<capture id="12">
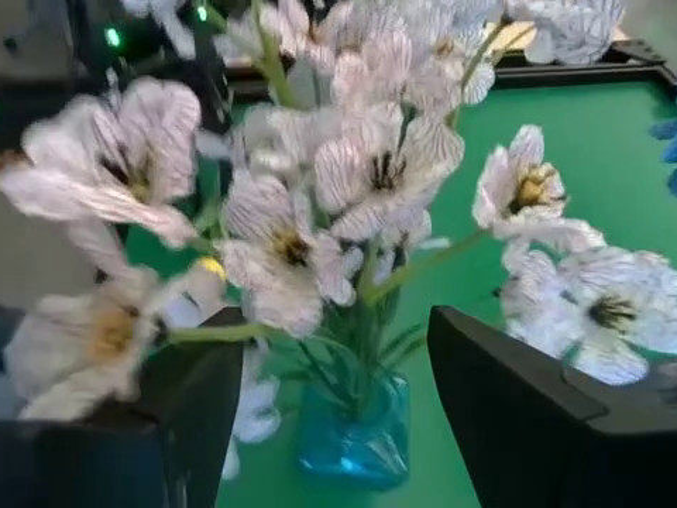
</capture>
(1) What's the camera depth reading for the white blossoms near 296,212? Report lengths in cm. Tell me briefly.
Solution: The depth is 15.5 cm.
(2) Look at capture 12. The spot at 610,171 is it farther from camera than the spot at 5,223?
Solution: no
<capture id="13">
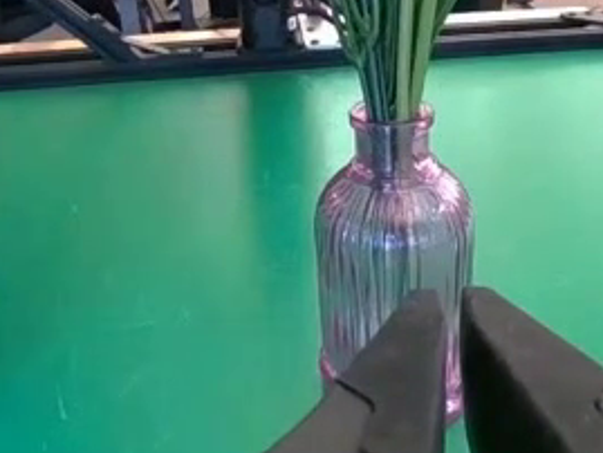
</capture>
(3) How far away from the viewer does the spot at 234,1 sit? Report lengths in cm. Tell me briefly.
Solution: It's 73.4 cm away.
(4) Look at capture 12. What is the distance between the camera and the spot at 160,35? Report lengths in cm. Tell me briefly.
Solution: About 38.4 cm.
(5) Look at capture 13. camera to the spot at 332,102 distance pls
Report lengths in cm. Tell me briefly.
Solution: The depth is 64.8 cm.
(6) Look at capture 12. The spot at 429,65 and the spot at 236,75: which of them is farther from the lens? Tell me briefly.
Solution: the spot at 236,75
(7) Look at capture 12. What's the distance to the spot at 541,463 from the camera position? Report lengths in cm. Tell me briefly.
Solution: About 7.3 cm.
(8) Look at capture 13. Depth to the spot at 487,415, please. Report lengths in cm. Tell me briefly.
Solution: Roughly 8.7 cm from the viewpoint.
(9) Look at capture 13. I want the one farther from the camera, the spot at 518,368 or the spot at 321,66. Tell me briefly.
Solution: It would be the spot at 321,66.
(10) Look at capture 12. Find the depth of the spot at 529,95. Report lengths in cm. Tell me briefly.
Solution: Close to 66.8 cm.
